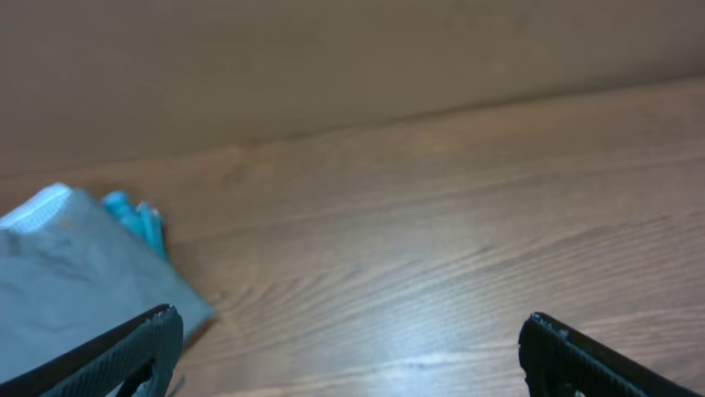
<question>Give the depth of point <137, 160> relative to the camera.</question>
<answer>0.585 m</answer>
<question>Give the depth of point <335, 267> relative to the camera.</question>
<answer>0.482 m</answer>
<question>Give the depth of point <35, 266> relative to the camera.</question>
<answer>0.382 m</answer>
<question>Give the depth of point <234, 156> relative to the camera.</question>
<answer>0.587 m</answer>
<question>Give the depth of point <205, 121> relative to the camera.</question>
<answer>0.540 m</answer>
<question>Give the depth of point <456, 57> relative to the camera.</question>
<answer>0.517 m</answer>
